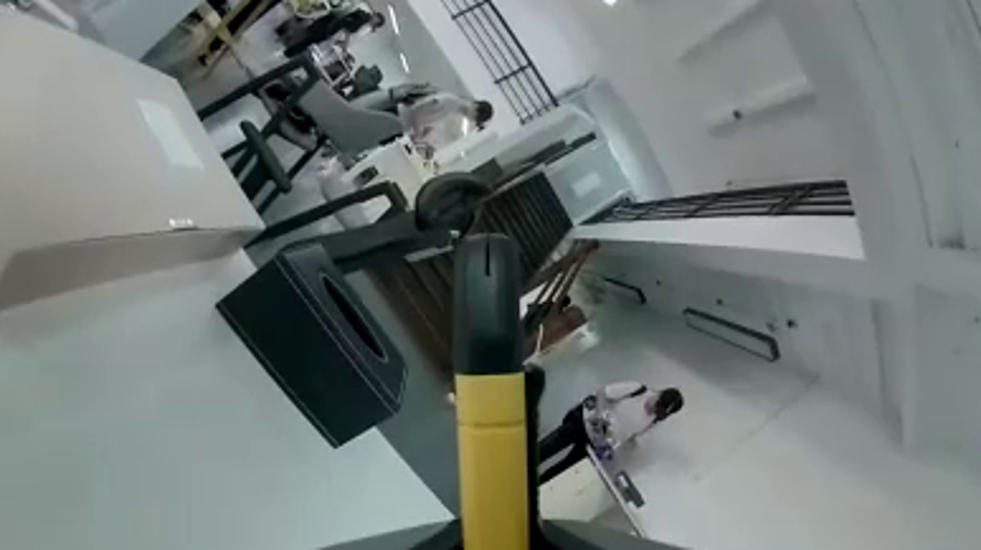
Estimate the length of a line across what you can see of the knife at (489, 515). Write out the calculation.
Physical span ~ 1.4 cm
Opposite edges: (459, 517), (528, 514)
Span in pixels = sqrt((528 - 459)**2 + (517 - 514)**2) = 69 px
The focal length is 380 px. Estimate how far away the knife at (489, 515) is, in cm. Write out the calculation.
Depth = focal length * physical span / span in pixels = 380 * 1.4 / 69 = 7.7 cm
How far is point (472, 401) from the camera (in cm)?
7.5
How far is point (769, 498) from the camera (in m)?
2.037
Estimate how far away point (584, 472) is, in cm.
258.3
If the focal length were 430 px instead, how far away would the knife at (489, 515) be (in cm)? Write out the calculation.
Depth = focal length * physical span / span in pixels = 430 * 1.4 / 69 = 8.7 cm
